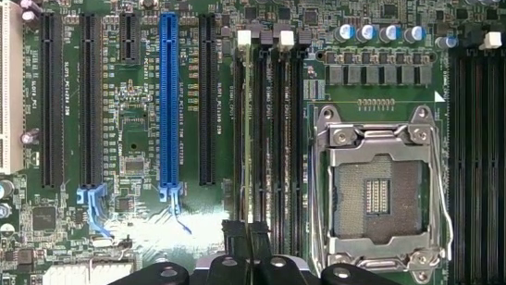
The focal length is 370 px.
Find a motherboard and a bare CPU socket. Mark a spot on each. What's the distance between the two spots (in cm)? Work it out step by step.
Motherboard: at (141, 122), depth: about 19.8 cm
Bare CPU socket: at (378, 191), depth: about 20.5 cm
Offset in the image plane: about 13.8 cm
Depth offset = 20.5 - 19.8 = 0.7 cm
Distance = sqrt(offset in the image plane^2 + depth offset^2) = sqrt(13.8^2 + 0.7^2) = 13.8 cm
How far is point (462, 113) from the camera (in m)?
0.210
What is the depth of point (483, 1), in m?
0.206
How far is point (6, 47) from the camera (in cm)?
18.0
